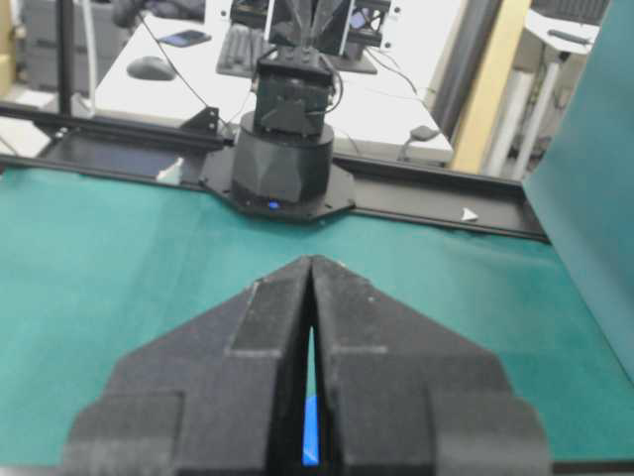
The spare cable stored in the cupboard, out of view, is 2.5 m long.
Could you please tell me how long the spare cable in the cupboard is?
2.5 m
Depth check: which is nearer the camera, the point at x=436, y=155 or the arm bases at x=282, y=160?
the arm bases at x=282, y=160
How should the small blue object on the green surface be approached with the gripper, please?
Lower the gripper slowly and close it gently, taking care not to scrape the green surface.
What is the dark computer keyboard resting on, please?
The white desk
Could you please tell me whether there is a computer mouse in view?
Yes, there is.
